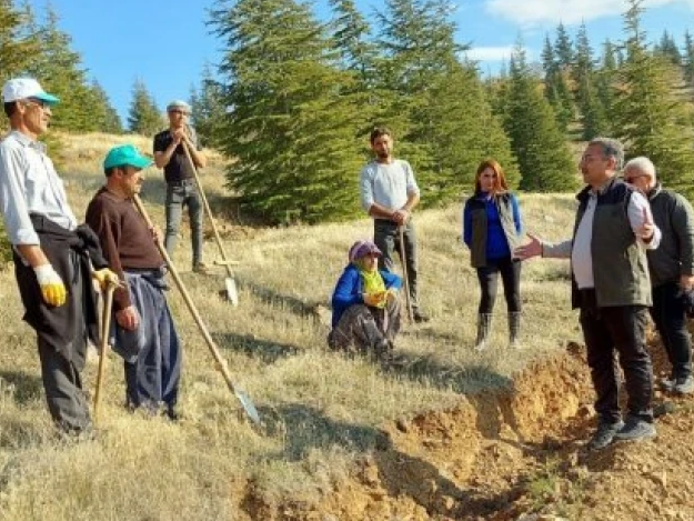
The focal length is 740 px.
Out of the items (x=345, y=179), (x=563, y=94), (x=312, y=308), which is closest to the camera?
(x=312, y=308)

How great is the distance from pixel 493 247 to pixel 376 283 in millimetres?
1231

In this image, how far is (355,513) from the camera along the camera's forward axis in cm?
481

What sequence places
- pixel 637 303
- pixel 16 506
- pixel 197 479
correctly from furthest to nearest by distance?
1. pixel 637 303
2. pixel 197 479
3. pixel 16 506

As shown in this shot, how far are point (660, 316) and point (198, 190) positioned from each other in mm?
5122

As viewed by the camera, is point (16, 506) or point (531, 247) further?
point (531, 247)

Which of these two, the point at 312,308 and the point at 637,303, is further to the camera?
the point at 312,308

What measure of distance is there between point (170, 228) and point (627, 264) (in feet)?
17.5

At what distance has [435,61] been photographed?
1002 inches

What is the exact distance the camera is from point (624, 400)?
275 inches

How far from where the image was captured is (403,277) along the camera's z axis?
8329mm

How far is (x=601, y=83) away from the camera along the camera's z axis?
68559mm

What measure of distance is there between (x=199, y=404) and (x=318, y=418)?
0.89 m

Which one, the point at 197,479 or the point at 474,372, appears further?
the point at 474,372

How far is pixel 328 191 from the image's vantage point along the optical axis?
62.0 feet

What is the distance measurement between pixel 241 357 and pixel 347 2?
19260 mm

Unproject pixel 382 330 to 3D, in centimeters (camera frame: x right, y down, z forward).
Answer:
(33, 66, 701)

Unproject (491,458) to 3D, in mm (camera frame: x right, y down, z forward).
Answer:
(1120, 1546, 5910)

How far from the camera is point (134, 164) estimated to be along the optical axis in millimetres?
4686

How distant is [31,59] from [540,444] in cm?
1043

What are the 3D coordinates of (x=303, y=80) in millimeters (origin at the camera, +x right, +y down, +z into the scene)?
(-1110, -4558, 18584)

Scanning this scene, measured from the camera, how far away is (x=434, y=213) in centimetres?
1767

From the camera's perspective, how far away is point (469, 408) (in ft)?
20.5
